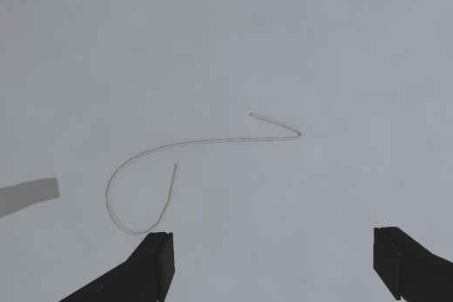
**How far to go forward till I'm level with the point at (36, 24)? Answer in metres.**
around 0.288 metres

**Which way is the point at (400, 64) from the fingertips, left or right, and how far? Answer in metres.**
0.183 metres to the right

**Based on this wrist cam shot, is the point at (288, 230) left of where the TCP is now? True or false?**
false

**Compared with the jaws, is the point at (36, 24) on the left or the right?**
left

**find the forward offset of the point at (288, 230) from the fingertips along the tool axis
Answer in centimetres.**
around 30.2 centimetres

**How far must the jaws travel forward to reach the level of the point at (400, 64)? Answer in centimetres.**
around 35.3 centimetres

